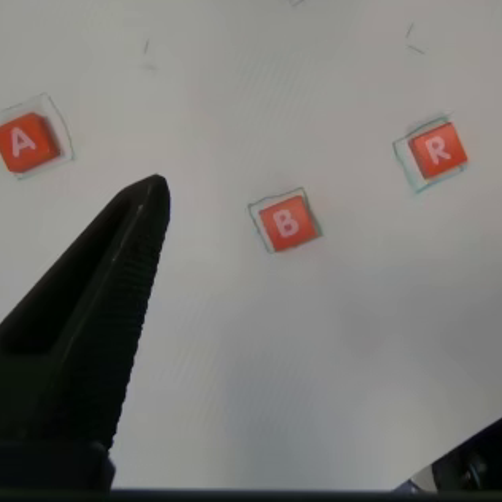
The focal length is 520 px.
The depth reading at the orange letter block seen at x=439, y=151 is fourteen inches.
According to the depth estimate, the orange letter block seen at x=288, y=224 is thirteen inches from the camera.
